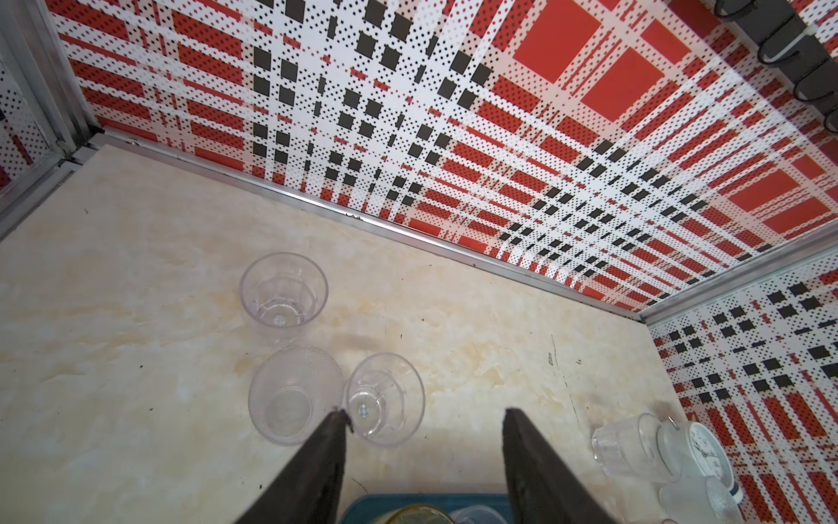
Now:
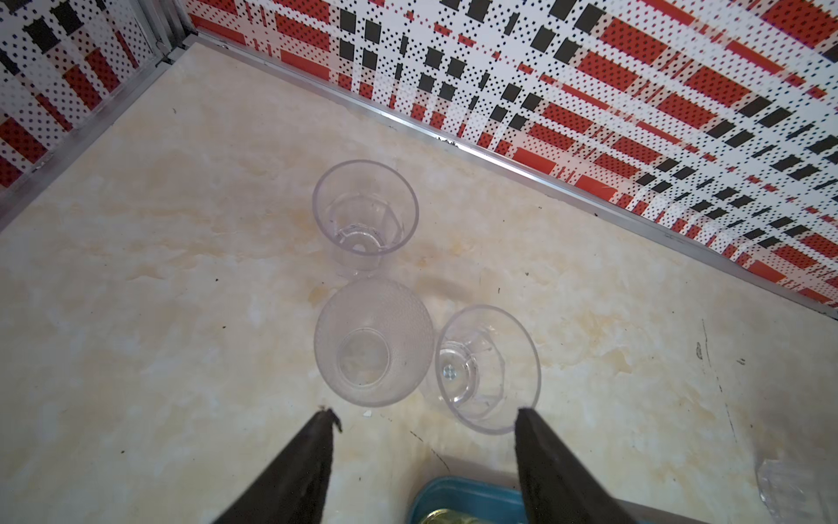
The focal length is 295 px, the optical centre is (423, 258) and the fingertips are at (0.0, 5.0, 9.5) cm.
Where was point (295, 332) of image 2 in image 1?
[223, 401]
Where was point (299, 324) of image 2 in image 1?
[226, 393]
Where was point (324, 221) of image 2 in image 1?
[248, 302]
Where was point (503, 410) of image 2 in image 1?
[401, 430]
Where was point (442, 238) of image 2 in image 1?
[352, 299]
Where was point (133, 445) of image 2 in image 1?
out of view
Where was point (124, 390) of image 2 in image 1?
[44, 489]
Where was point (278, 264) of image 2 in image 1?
[203, 343]
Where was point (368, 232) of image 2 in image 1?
[287, 304]
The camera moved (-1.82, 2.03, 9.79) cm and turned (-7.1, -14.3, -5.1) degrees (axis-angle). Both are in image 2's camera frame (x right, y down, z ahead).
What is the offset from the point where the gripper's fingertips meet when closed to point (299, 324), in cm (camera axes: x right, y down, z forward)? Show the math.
In image 1: (226, 393)
Lens distortion: small
Corrected for the turn = (226, 393) rotated by (7.1, 14.3, 5.1) degrees = (317, 326)
Disparity in x = 317 - 299 = 18 px
Pixels from centre = 317 - 423 = -106 px
Depth = (focal length * move right - pixels from centre * move ahead) / disparity = (295 * (-1.82) - (-106) * 9.79) / 18 = (-536.9 - (-1037.74)) / 18 = 500.84 / 18 = 27.8 cm
Right of the camera ≈ -11.8 cm
Down from the camera ≈ 5.8 cm
From the fingertips = (right, down, depth) - fingertips = (-11.8, 5.8, 27.8) - (0.0, 5.0, 9.5) = (-11.8, 0.8, 18.3) cm
Between the fingers? no
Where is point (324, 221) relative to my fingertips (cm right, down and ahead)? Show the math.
In image 1: (248, 302)
Lens distortion: small, but non-square pixels can throw off triangulation
Estimated depth ≈ 24.0 cm
Right of the camera = (x - centre x) * depth / focal length = (324 - 423) * 24.0 / 295 = -8.1 cm
Down from the camera = (y - centre y) * depth / focal length = (221 - 258) * 24.0 / 295 = -3.0 cm
From the fingertips = (right, down, depth) - fingertips = (-8.1, -3.0, 24.0) - (0.0, 5.0, 9.5) = (-8.1, -8.0, 14.5) cm
Between the fingers? no
